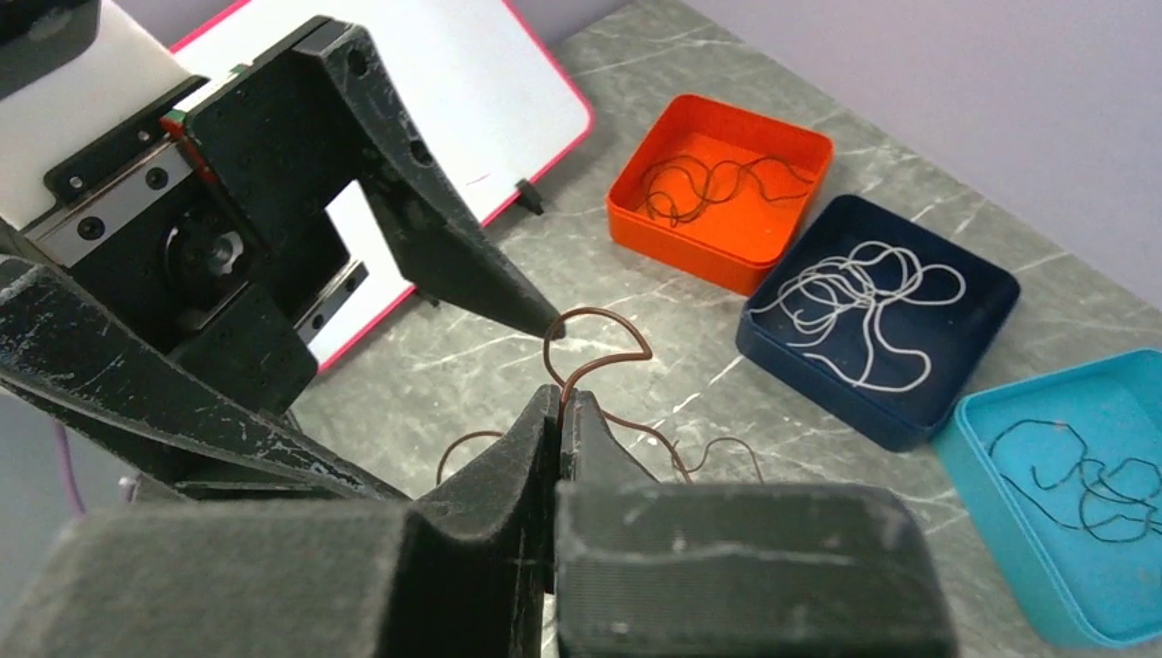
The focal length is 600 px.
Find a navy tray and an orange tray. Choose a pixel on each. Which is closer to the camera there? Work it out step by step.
Navy tray: at (898, 418), depth ≈ 46.8 cm
Orange tray: at (736, 130), depth ≈ 67.0 cm
Depths: 46.8 < 67.0
Closer: navy tray
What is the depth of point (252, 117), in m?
0.167
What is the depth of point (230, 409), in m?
0.151
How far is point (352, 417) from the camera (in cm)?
57.2
